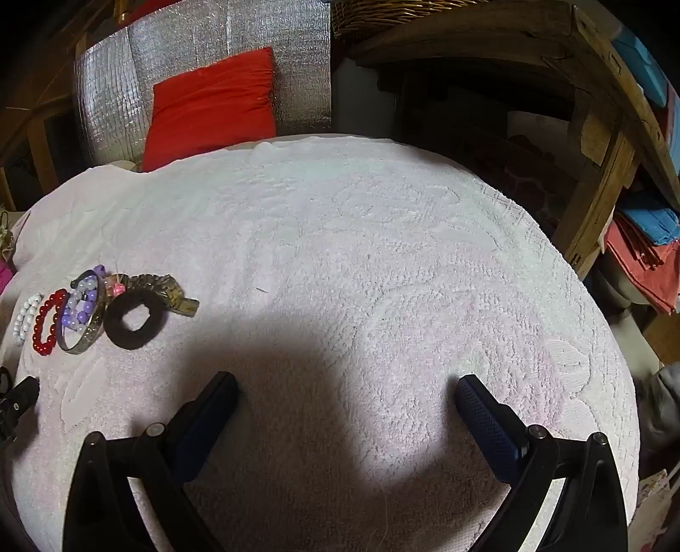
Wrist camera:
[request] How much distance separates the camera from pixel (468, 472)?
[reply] 8.0 cm
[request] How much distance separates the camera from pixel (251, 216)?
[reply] 20.0 cm
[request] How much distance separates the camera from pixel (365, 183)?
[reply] 24.3 cm
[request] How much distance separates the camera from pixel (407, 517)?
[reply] 7.0 cm
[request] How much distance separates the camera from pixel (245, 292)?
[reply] 14.6 cm
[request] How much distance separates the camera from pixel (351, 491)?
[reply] 7.8 cm
